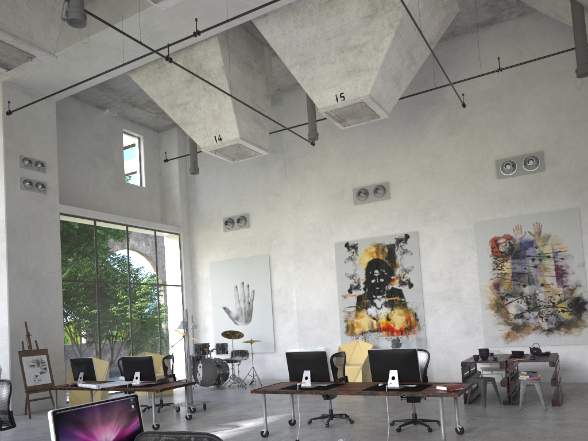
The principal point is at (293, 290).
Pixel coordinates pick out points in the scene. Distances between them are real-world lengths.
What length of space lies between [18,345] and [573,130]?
13545 mm

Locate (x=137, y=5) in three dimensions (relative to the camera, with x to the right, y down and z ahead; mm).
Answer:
(-3010, -5487, 9704)

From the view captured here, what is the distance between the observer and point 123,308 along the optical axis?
1289 inches

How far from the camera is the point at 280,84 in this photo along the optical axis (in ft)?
47.7

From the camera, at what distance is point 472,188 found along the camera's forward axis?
12.3 m

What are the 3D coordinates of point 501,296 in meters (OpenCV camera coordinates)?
(4.90, 0.13, 11.94)

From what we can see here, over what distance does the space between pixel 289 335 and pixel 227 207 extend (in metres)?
4.74

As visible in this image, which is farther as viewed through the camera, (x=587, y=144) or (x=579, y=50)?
(x=587, y=144)

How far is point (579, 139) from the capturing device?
442 inches

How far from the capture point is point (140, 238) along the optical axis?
43846 mm

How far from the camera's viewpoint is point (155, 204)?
17069 mm

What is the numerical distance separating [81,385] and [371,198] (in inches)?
333

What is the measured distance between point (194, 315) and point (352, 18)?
421 inches

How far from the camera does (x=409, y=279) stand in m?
13.0

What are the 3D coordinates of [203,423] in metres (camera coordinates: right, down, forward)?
(-1.64, 2.41, 9.14)

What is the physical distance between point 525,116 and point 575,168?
1.69m

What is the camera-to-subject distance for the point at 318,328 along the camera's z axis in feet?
46.9

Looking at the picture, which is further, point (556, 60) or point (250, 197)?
point (250, 197)

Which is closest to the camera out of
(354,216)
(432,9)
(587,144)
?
(432,9)

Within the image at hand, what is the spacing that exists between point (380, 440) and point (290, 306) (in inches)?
335

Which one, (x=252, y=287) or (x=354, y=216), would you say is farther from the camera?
(x=252, y=287)

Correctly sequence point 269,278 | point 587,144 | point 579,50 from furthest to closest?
point 269,278 → point 587,144 → point 579,50

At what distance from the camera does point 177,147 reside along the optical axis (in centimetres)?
1709
